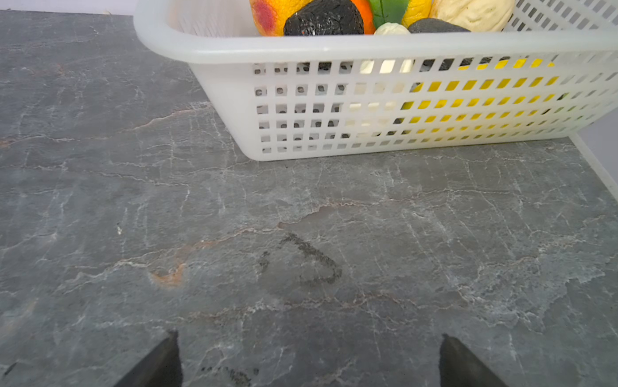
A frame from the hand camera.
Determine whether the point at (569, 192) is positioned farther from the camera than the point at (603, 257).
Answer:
Yes
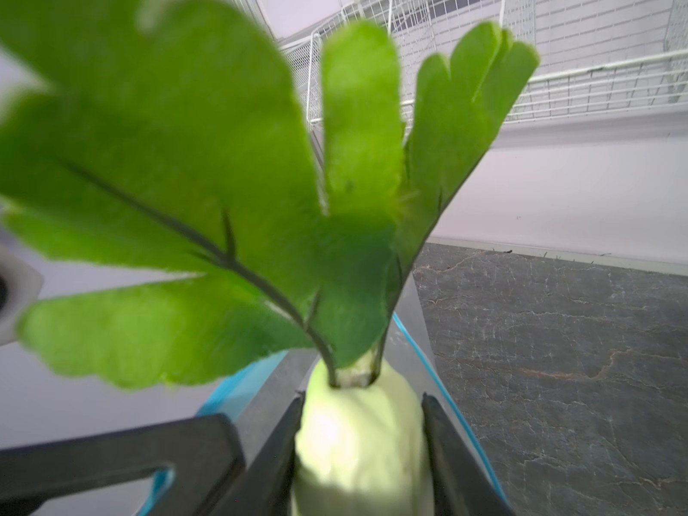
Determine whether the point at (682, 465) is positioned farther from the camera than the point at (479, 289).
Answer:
No
